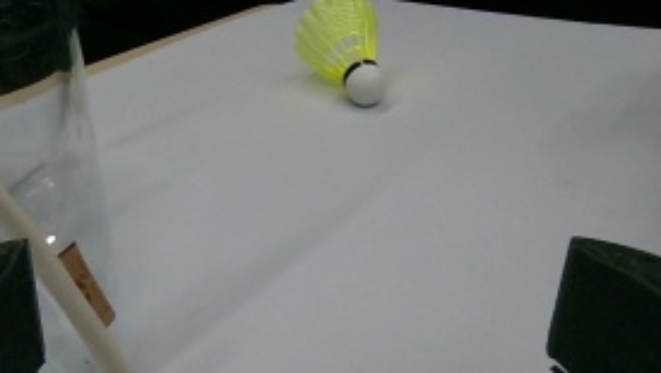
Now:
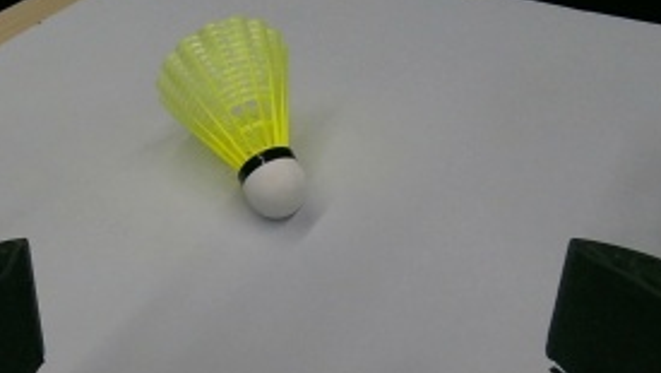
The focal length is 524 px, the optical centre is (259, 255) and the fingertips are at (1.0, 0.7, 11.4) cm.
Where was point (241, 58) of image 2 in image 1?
[349, 11]
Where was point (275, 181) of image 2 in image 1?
[366, 76]
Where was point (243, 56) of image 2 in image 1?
[350, 10]
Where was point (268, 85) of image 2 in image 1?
[364, 27]
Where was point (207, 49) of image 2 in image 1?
[329, 5]
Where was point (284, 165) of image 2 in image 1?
[372, 68]
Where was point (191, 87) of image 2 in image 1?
[317, 30]
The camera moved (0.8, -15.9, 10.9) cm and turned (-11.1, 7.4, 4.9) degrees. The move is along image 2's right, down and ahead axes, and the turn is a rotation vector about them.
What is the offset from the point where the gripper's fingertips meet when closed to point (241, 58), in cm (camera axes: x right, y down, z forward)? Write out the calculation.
Match in image 1: (349, 11)
Lens distortion: small
Without the rotation = (349, 11) rotated by (11.1, -7.4, -4.9) degrees = (259, -127)
Shift in y = -127 - 58 = -185 px
Pixels from centre = -127 - 255 = -382 px
Depth = (focal length × move down - pixels from centre × move ahead) / shift = (524 × (-15.9) - (-382) × 10.9) / (-185) = (-8331.6 - (-4163.8)) / (-185) = -4167.8 / (-185) = 22.5 cm
Right of the camera = (x - centre x) × depth / focal length = (241 - 259) × 22.5 / 524 = -0.8 cm
Down from the camera = (y - centre y) × depth / focal length = (58 - 255) × 22.5 / 524 = -8.5 cm
From the fingertips = (right, down, depth) - fingertips = (-0.8, -8.5, 22.5) - (1.0, 0.7, 11.4) = (-1.8, -9.2, 11.1) cm
Between the fingers? no
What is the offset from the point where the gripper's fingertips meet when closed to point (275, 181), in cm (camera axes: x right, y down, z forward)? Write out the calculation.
Match in image 1: (366, 76)
Lens distortion: small
Without the rotation = (366, 76) rotated by (11.1, -7.4, -4.9) degrees = (282, -49)
Shift in y = -49 - 181 = -230 px
Pixels from centre = -49 - 255 = -304 px
Depth = (focal length × move down - pixels from centre × move ahead) / shift = (524 × (-15.9) - (-304) × 10.9) / (-230) = (-8331.6 - (-3313.6)) / (-230) = -5018 / (-230) = 21.8 cm
Right of the camera = (x - centre x) × depth / focal length = (275 - 259) × 21.8 / 524 = 0.7 cm
Down from the camera = (y - centre y) × depth / focal length = (181 - 255) × 21.8 / 524 = -3.1 cm
From the fingertips = (right, down, depth) - fingertips = (0.7, -3.1, 21.8) - (1.0, 0.7, 11.4) = (-0.3, -3.8, 10.4) cm
Between the fingers? no
